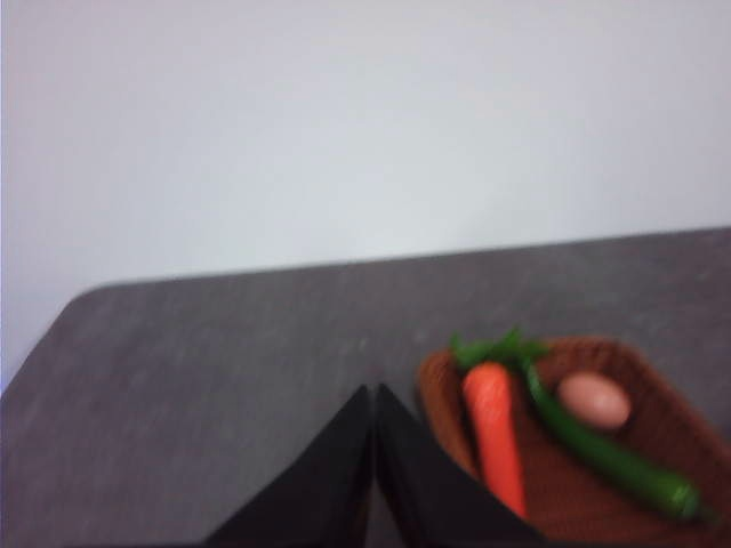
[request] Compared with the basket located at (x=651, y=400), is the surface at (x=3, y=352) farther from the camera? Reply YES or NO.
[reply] YES
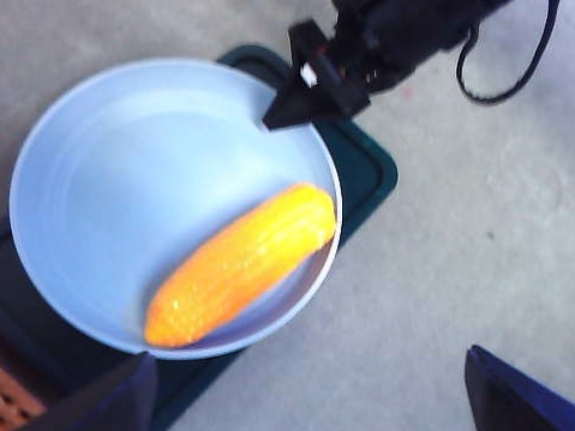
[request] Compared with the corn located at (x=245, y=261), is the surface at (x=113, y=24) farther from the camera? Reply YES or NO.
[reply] YES
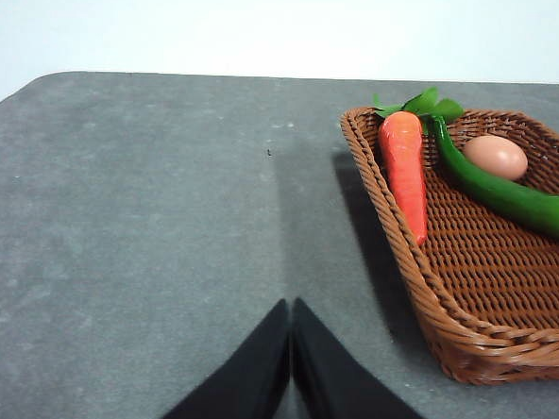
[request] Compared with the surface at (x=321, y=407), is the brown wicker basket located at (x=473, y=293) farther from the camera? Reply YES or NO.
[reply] YES
